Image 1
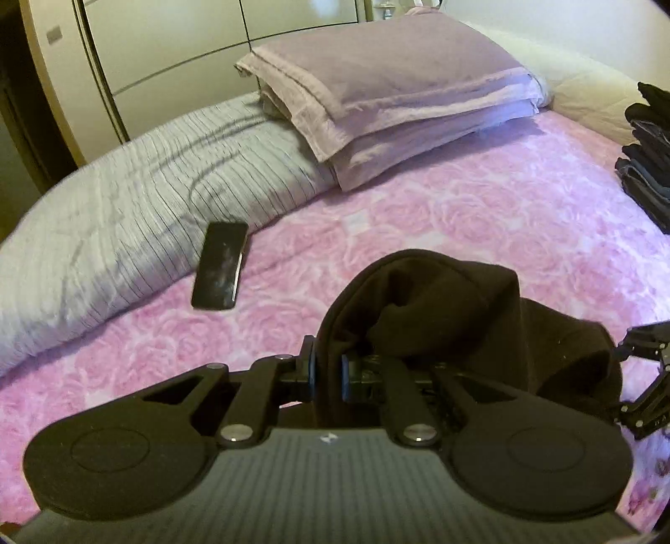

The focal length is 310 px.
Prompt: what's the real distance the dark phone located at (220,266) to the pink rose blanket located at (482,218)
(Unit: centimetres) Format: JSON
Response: {"estimate_cm": 48.6}

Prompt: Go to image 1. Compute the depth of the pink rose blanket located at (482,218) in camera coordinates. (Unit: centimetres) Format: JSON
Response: {"estimate_cm": 53.5}

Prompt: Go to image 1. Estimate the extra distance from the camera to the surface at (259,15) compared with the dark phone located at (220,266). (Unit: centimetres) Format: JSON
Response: {"estimate_cm": 84.3}

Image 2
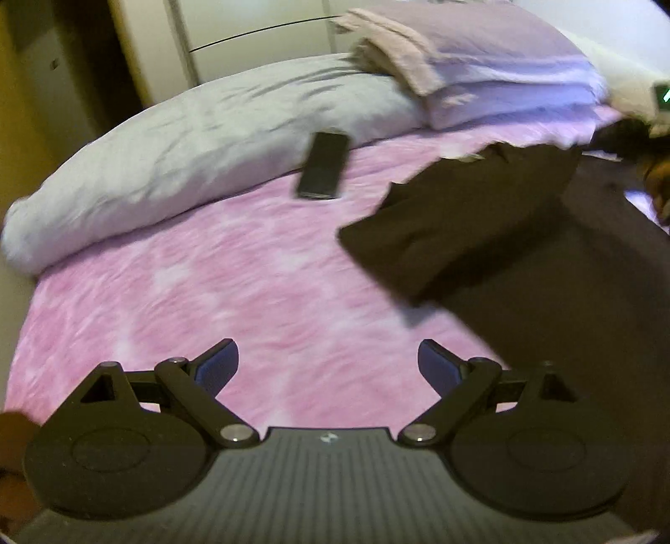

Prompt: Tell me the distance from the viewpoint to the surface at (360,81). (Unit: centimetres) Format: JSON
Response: {"estimate_cm": 63.7}

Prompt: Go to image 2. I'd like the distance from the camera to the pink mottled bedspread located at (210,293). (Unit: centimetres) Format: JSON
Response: {"estimate_cm": 42.2}

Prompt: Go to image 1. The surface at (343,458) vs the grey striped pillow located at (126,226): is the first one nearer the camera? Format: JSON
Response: {"estimate": true}

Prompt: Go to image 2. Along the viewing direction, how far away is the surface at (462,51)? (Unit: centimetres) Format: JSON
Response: {"estimate_cm": 53.0}

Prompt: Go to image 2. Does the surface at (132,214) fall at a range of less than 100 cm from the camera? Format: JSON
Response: {"estimate": true}

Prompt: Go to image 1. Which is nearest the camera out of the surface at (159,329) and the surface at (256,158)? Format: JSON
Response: {"estimate": "surface at (159,329)"}

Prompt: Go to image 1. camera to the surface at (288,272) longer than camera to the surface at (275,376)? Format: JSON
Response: {"estimate": true}

